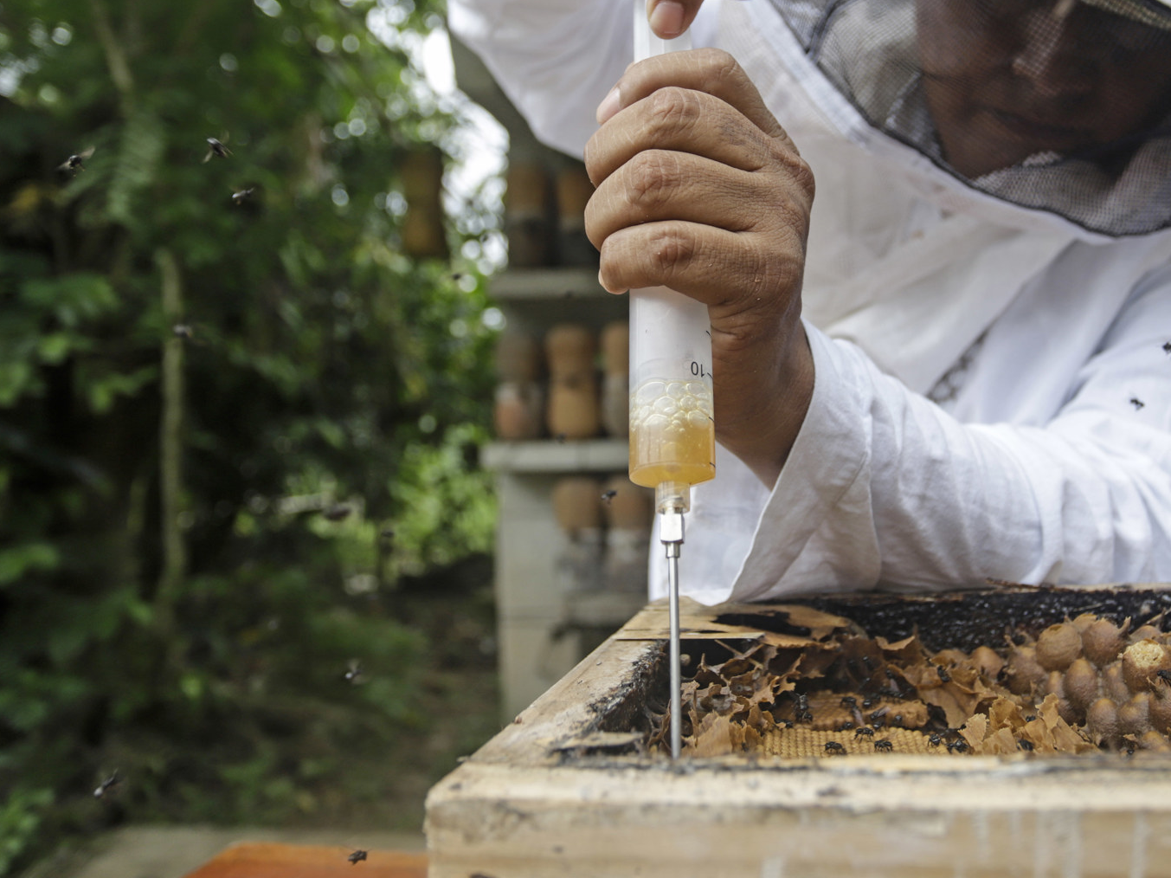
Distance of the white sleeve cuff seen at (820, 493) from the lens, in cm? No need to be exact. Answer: 41 cm
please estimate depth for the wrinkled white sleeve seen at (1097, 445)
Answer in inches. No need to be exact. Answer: 20 in
